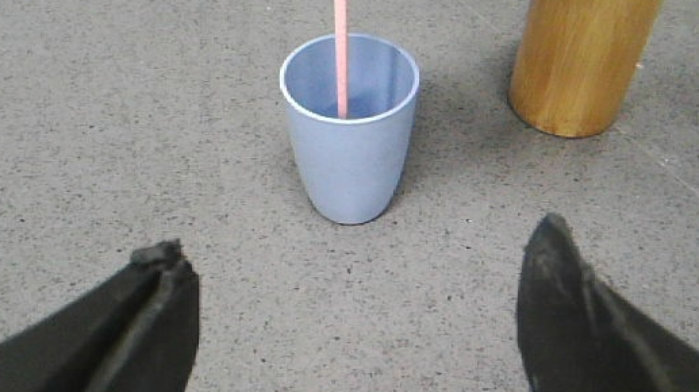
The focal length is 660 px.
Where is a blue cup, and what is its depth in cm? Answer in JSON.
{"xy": [349, 160], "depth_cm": 36.7}
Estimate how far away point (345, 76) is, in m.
0.391
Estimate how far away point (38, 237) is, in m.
0.420
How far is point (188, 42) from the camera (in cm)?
56.4
